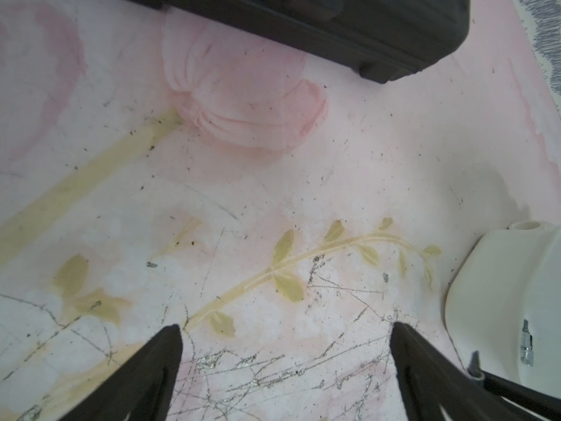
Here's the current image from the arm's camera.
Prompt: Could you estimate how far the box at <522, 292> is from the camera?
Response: Depth: 193 mm.

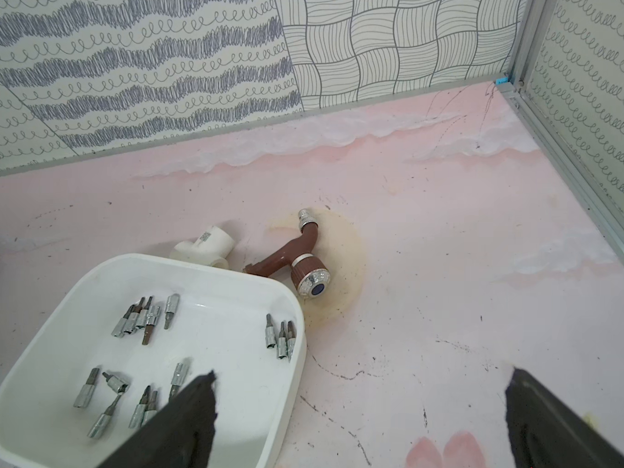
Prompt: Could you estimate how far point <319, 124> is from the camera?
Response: Depth: 505 mm.

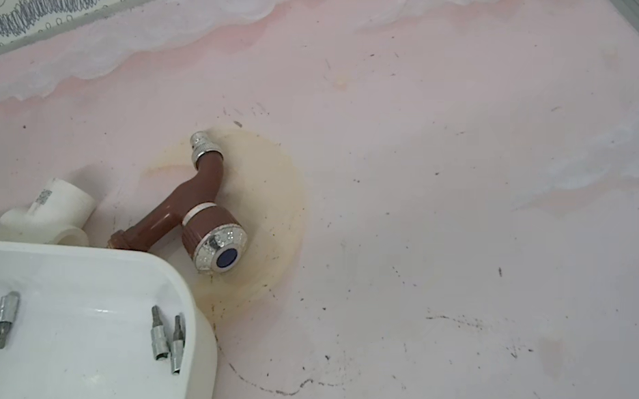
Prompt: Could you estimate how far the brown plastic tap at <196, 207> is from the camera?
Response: Depth: 308 mm.

